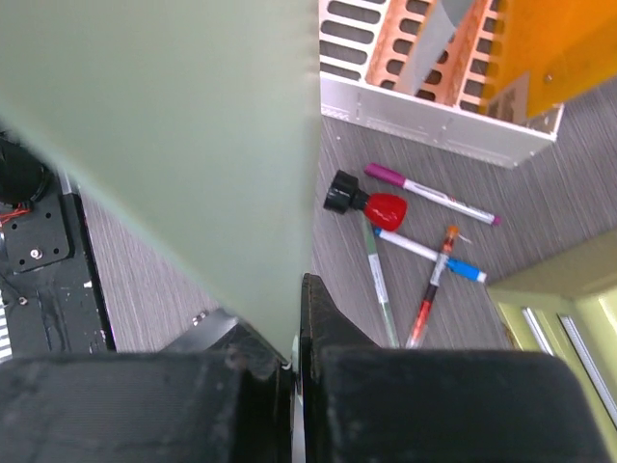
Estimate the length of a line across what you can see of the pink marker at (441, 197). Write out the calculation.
True span ~ 14.2 cm
Opposite edges: (366, 167), (500, 221)
Span in the image = sqrt((500 - 366)**2 + (221 - 167)**2) = 144 px
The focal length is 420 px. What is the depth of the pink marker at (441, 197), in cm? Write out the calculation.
Depth = focal length * true span / span in the image = 420 * 14.2 / 144 = 41.4 cm
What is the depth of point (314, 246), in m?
0.427
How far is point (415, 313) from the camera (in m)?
0.414
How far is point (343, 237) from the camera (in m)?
0.427
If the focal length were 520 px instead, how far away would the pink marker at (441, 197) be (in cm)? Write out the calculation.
Depth = focal length * true span / span in the image = 520 * 14.2 / 144 = 51.3 cm
